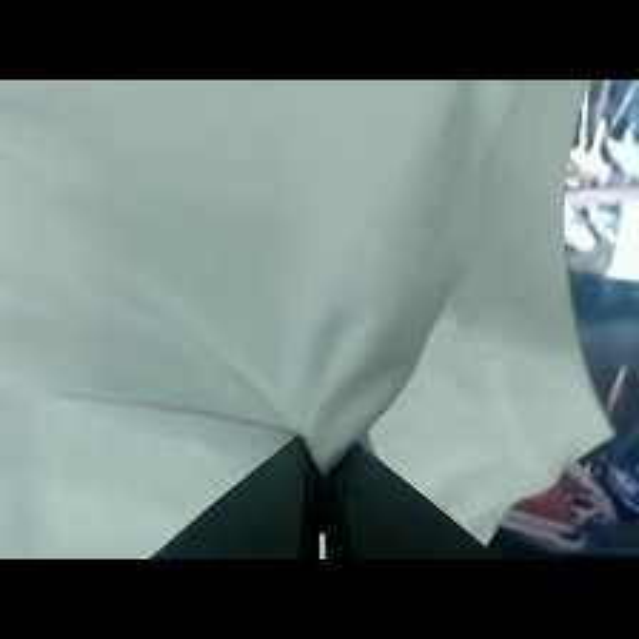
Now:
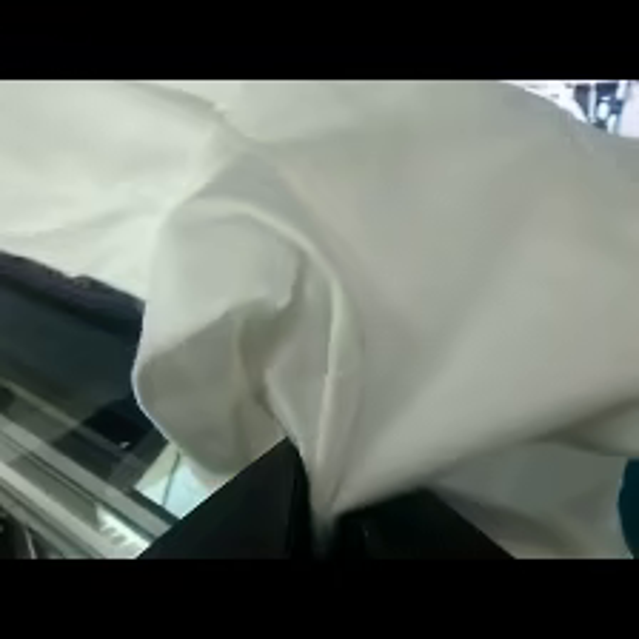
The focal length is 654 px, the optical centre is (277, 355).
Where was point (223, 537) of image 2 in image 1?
on the gripper
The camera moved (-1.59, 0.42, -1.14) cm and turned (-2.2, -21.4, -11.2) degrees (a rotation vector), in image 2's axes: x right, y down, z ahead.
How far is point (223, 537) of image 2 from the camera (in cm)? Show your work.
Match in image 1: it moves with the camera, so can't triangulate
Depth by eye ≈ 10.6 cm
